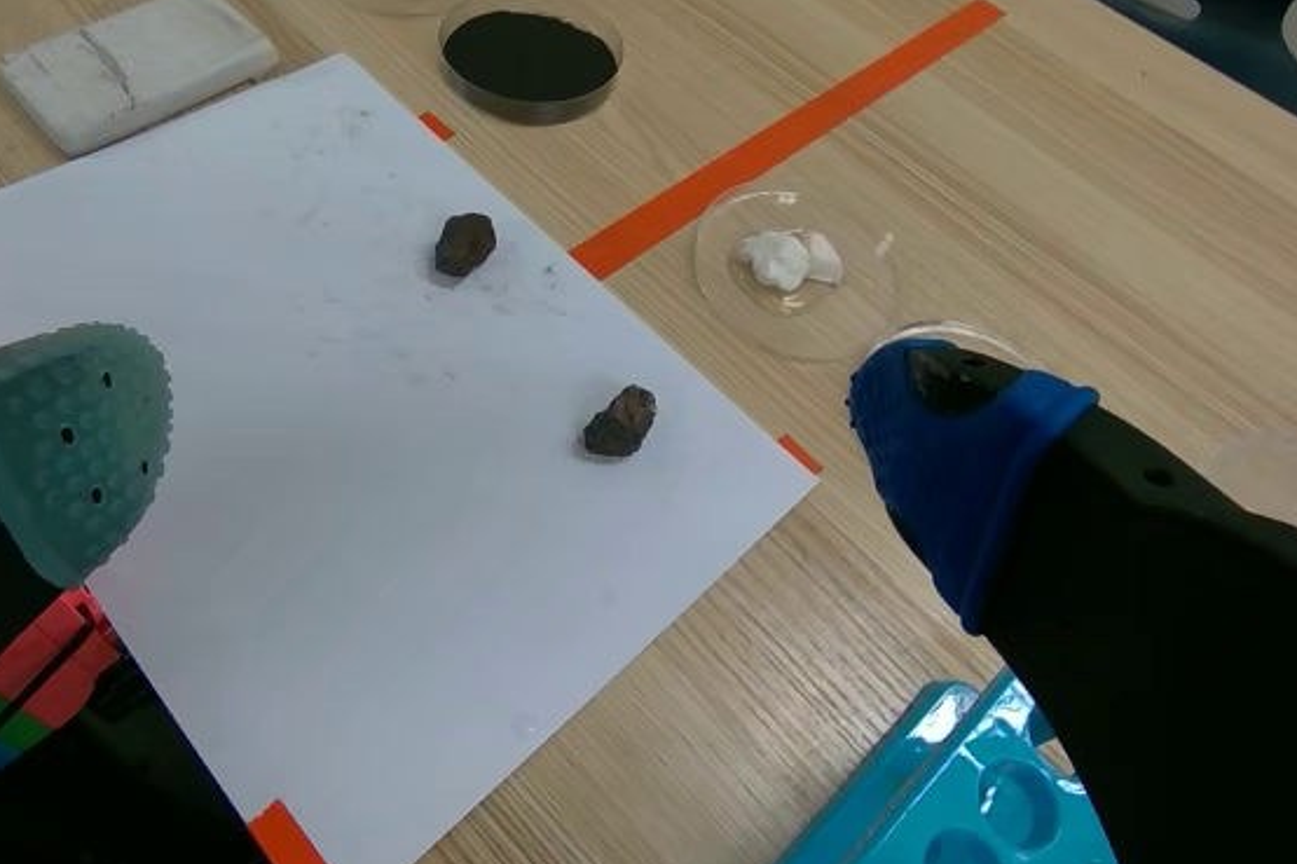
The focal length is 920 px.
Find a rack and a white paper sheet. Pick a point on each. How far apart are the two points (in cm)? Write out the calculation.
Rack: at (937, 823), depth ≈ 20.2 cm
White paper sheet: at (307, 427), depth ≈ 32.0 cm
Offset in the image plane ≈ 19.4 cm
Depth offset = 32.0 − 20.2 = 11.8 cm
Total distance = √(offset in the image plane² + depth offset²) = √(19.4² + 11.8²) = 22.7 cm
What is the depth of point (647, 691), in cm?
28.3
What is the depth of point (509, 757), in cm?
26.7
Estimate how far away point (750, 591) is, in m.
0.306
